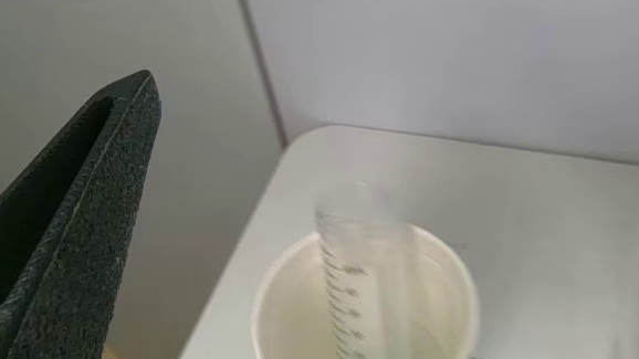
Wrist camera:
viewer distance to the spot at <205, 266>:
721 mm.
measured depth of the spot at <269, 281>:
278 mm.
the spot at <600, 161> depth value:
388 mm.
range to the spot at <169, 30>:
450 mm.
